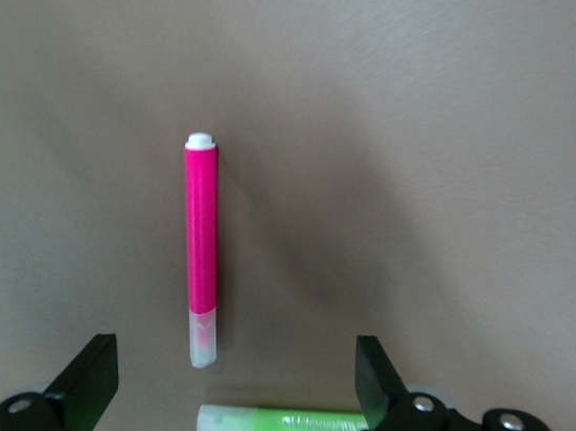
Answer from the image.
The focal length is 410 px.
The width of the hot-pink marker is 16 millimeters.
From the viewpoint of this photo, the hot-pink marker is 214 millimeters away.
